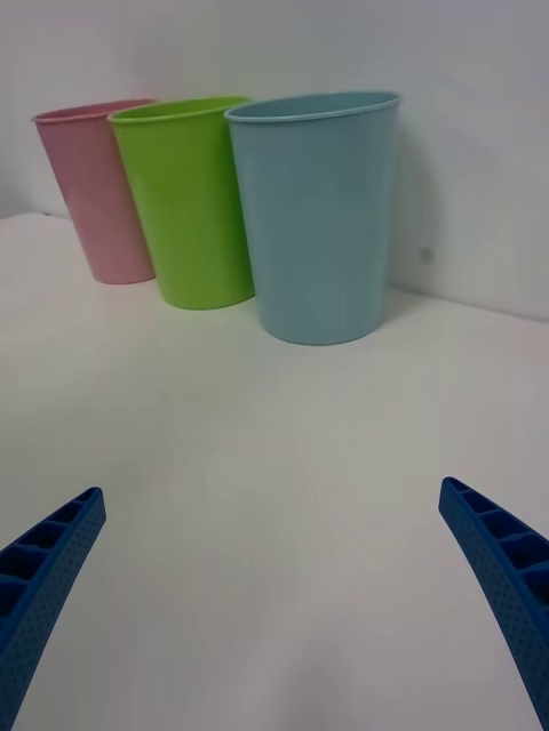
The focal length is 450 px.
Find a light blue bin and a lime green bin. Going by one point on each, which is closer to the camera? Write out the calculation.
Light blue bin: pixel (319, 217), depth ≈ 40.4 cm
Lime green bin: pixel (190, 200), depth ≈ 49.3 cm
Depths: 40.4 < 49.3
Answer: light blue bin
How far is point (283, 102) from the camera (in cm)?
47.7
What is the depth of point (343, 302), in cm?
45.8
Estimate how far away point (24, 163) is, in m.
0.953
